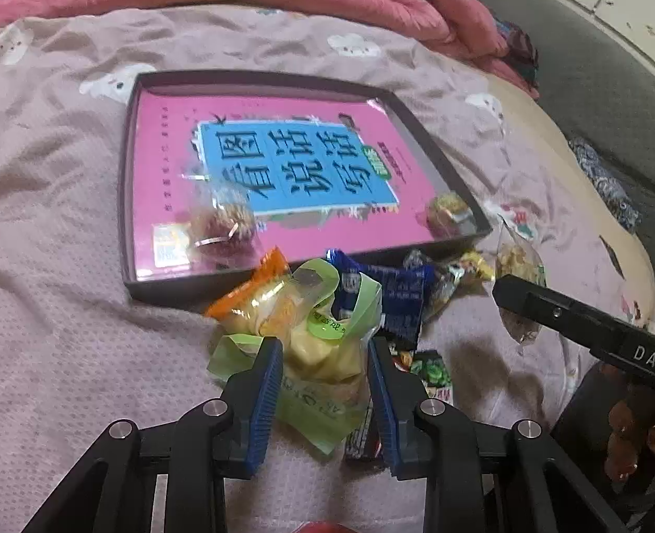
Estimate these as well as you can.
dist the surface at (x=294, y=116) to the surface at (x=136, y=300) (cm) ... 24.5
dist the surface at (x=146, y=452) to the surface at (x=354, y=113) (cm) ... 37.6
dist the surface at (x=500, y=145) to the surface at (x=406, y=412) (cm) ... 49.0
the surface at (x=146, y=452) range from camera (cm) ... 6.2
